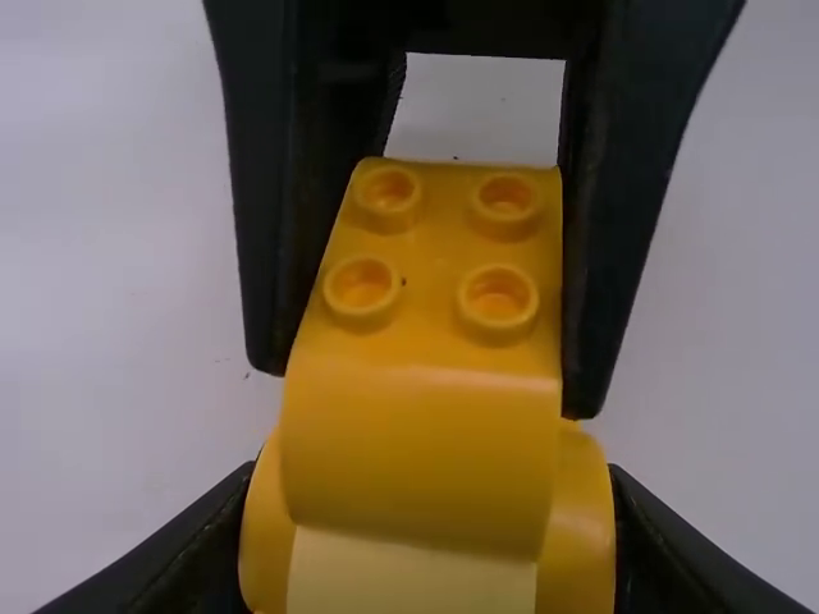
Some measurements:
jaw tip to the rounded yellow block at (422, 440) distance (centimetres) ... 4.1
